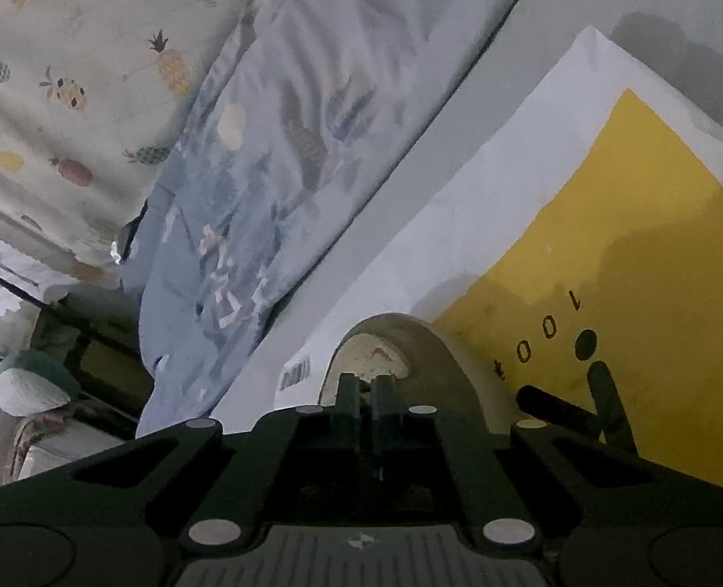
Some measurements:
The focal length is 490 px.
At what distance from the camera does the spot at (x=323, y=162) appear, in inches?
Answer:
Close to 25.3in.
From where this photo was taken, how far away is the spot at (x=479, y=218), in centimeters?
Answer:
That's 26.6cm.
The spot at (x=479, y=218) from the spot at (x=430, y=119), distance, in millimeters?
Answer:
Close to 218mm.
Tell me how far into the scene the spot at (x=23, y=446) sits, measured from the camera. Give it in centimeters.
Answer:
I'd estimate 111.2cm.
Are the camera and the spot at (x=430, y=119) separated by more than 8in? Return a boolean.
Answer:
true
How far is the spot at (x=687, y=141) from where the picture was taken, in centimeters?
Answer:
It's about 14.1cm away.
